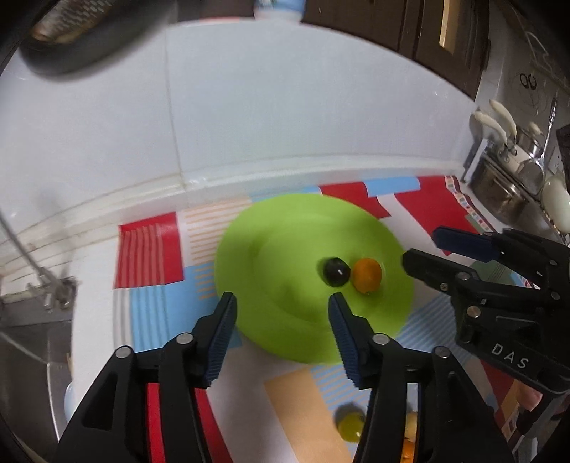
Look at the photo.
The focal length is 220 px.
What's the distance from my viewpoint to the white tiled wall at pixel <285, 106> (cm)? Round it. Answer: 23 cm
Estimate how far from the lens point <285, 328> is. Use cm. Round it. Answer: 18 cm
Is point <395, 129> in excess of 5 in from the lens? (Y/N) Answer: Y
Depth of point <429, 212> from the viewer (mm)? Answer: 334 mm
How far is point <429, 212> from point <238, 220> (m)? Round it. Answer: 0.33 m
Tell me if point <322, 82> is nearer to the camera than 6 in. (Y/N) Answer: N
